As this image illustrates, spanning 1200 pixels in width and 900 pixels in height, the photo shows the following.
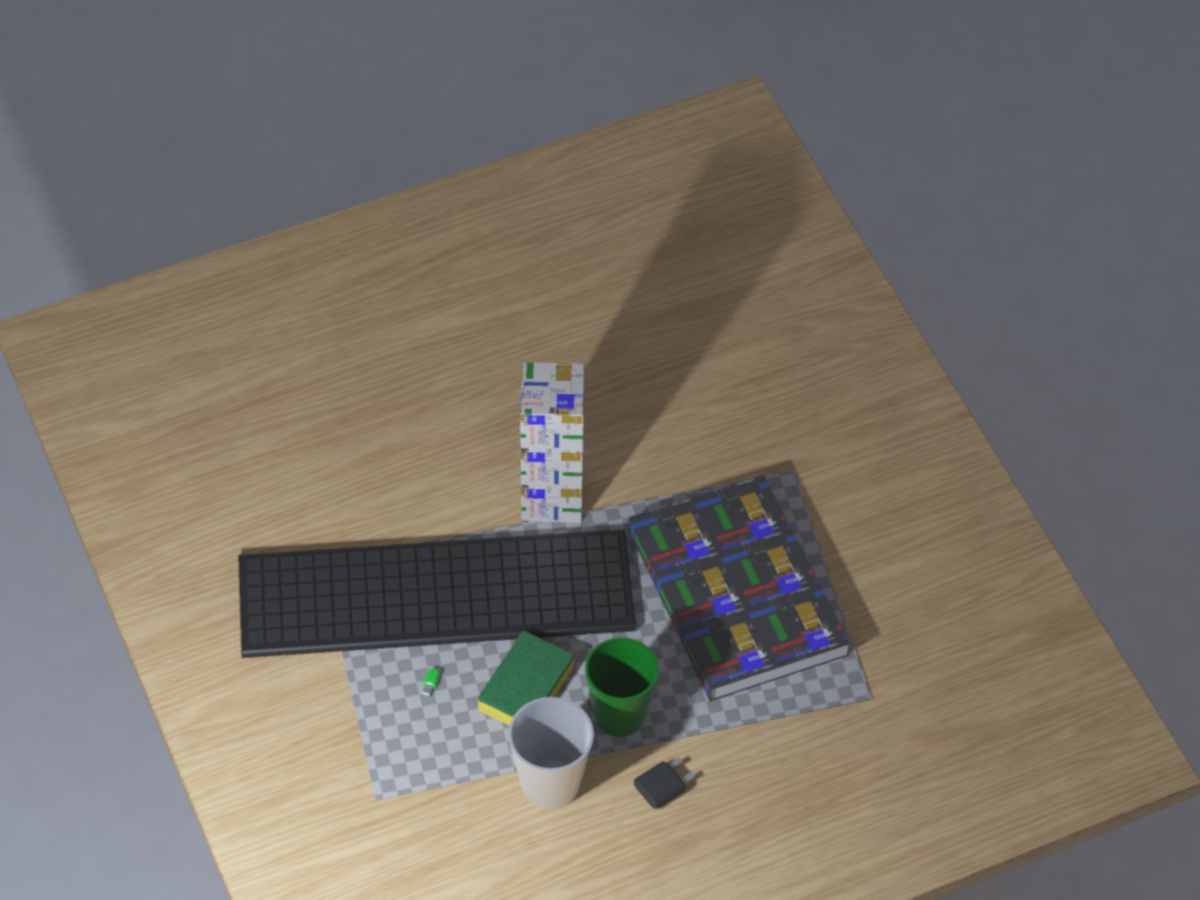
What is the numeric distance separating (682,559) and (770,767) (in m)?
0.267

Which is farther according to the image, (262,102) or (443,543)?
(262,102)

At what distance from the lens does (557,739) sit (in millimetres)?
3391

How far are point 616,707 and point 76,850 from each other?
3.387 ft

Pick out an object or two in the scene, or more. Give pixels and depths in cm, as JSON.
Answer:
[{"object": "cup", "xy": [621, 684], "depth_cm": 345.3}, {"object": "keyboard", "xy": [434, 593], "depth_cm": 352.1}]

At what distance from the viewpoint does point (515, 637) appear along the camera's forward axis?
3502mm

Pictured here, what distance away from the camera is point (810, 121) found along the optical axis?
190.50 inches

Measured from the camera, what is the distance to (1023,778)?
3418 millimetres

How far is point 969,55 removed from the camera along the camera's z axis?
4922mm

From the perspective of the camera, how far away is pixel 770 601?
351.3cm

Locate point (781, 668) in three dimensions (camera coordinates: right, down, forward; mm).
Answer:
(198, 239, 3472)

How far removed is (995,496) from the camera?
363.2 centimetres

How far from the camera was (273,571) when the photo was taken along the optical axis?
3.535 m

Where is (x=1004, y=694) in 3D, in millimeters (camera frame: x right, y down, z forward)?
(443, 267, 3479)

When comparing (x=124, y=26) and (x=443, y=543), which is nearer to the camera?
(x=443, y=543)

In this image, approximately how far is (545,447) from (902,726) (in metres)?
0.493

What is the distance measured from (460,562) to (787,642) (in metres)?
0.376
